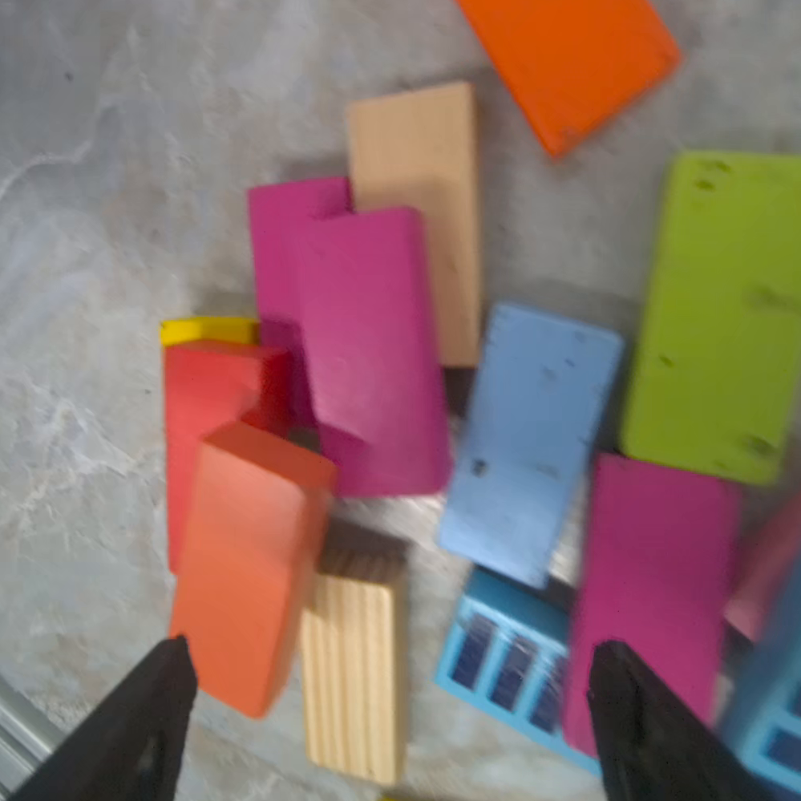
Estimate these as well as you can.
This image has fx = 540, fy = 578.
Input: In this wrist-cam shot, is the magenta block at pixel (x=661, y=511) right of the fingers? True or false?
Output: True.
Input: how far forward must the claw go to be level with the light blue block at pixel (x=548, y=358)
Output: Roughly 5.1 centimetres.
Input: How far is it, along the gripper's heading, from the fingertips to the green block at pixel (x=751, y=208)?
Output: Roughly 4.8 centimetres.
